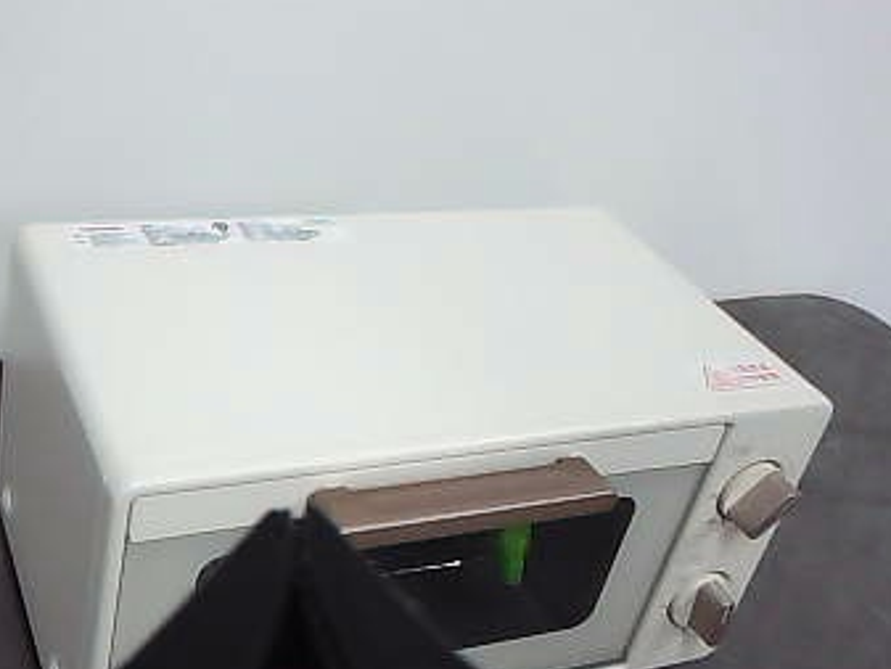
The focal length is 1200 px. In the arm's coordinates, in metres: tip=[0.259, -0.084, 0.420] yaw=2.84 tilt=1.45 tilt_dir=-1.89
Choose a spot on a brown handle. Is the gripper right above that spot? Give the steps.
Brown handle: at (479, 503)
Going straight down, the gripper lands: below the image
Offset right in the image ≈ 0.109 m
Offset up in the image ≈ 0.304 m
Image right, in the arm's axes = (cos(yaw), sin(yaw)) = (cos(2.84), sin(2.84)) = (-0.955, 0.297)
Image up, in the arm's axes = (-sin(yaw), cos(yaw)) = (-0.297, -0.955)
Move = offset right * image right + offset up * image up = 0.109 * (-0.955, 0.297) + 0.304 * (-0.297, -0.955) = (-0.194, -0.258) m
Goal = tip + move = (0.259, -0.084) + (-0.194, -0.258) = (0.065, -0.342) m
Distance to move = sqrt((-0.194)^2 + (-0.258)^2) = 0.323 m
Lined up (within 0.02 m)? 0.323 >= 0.02, so no
